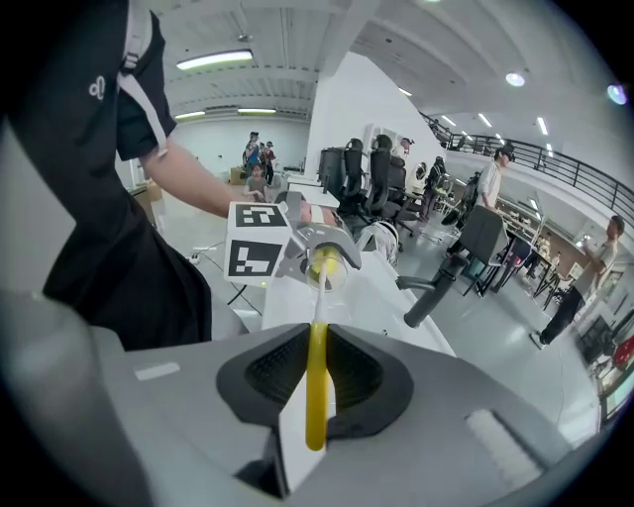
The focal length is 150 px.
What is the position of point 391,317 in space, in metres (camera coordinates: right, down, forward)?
(0.178, 0.164, 0.333)

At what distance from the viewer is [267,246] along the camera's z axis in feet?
0.480

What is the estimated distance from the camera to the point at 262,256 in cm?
15.2

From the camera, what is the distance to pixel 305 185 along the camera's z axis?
5.324ft

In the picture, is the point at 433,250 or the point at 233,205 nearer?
the point at 233,205

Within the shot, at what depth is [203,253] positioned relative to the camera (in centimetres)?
152.3

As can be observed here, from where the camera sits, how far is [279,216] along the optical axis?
0.536 ft

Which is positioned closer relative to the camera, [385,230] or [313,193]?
[385,230]

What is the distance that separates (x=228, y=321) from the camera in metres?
0.294

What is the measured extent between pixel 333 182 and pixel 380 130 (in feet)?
6.804

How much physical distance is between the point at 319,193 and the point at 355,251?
4.237 ft

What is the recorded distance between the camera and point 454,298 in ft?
3.499

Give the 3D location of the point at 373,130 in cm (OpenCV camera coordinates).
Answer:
(119.5, -270.5, 267.5)

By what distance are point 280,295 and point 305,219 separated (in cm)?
21.2

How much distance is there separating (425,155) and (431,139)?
55.7 centimetres

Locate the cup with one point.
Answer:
(325,269)

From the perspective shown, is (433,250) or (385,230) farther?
(433,250)

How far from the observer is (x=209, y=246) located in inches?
64.97
